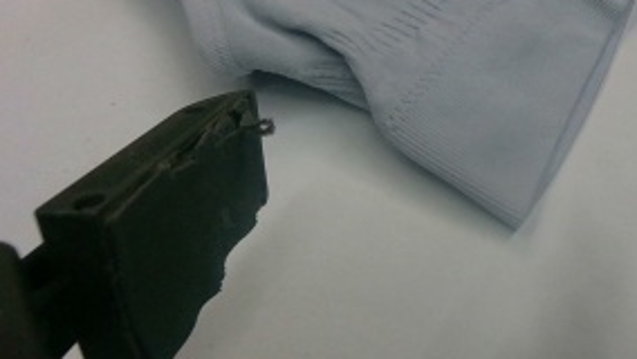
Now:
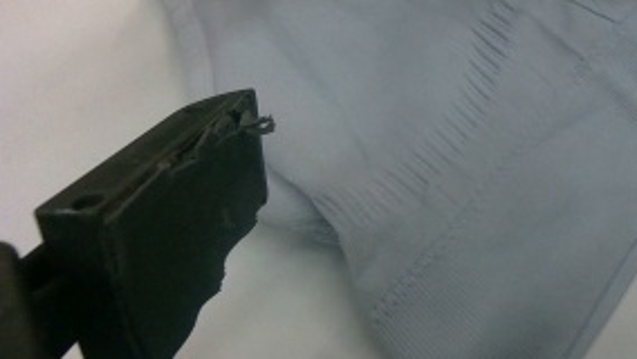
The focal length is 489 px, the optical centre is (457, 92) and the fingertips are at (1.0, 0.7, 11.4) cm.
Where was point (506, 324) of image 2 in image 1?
[504, 123]
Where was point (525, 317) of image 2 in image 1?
[518, 119]
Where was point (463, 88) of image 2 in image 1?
out of view
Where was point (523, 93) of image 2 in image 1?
out of view
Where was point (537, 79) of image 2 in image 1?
out of view
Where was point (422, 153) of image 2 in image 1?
[409, 11]
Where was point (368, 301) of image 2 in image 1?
[385, 112]
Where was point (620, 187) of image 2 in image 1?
[571, 36]
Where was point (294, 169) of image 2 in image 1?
[299, 15]
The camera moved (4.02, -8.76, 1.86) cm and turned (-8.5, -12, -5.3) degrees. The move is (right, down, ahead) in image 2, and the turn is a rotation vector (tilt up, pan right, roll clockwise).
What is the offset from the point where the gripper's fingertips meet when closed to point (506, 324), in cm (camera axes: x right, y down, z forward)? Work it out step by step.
In image 1: (504, 123)
Lens distortion: small
Without the rotation = (504, 123) rotated by (8.5, 12, 5.3) degrees = (611, 59)
Parallax in y = 59 - 324 = -265 px
Pixels from centre = 59 - 92 = -33 px
Depth = (focal length * move down - pixels from centre * move ahead) / parallax = (489 * (-8.76) - (-33) * 1.86) / (-265) = (-4283.64 - (-61.38)) / (-265) = -4222.26 / (-265) = 15.9 cm
Right of the camera = (x - centre x) * depth / focal length = (506 - 457) * 15.9 / 489 = 1.6 cm
Down from the camera = (y - centre y) * depth / focal length = (324 - 92) * 15.9 / 489 = 7.5 cm
From the fingertips = (right, down, depth) - fingertips = (1.6, 7.5, 15.9) - (1.0, 0.7, 11.4) = (0.6, 6.8, 4.5) cm
Is that point where the fingertips would close? no
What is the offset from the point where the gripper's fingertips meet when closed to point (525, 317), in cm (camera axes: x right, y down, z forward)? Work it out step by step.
In image 1: (518, 119)
Lens distortion: small
Without the rotation = (518, 119) rotated by (8.5, 12, 5.3) degrees = (627, 56)
Parallax in y = 56 - 317 = -261 px
Pixels from centre = 56 - 92 = -36 px
Depth = (focal length * move down - pixels from centre * move ahead) / parallax = (489 * (-8.76) - (-36) * 1.86) / (-261) = (-4283.64 - (-66.96)) / (-261) = -4216.68 / (-261) = 16.2 cm
Right of the camera = (x - centre x) * depth / focal length = (525 - 457) * 16.2 / 489 = 2.3 cm
Down from the camera = (y - centre y) * depth / focal length = (317 - 92) * 16.2 / 489 = 7.5 cm
From the fingertips = (right, down, depth) - fingertips = (2.3, 7.5, 16.2) - (1.0, 0.7, 11.4) = (1.3, 6.8, 4.8) cm
Is that point where the fingertips would close? no
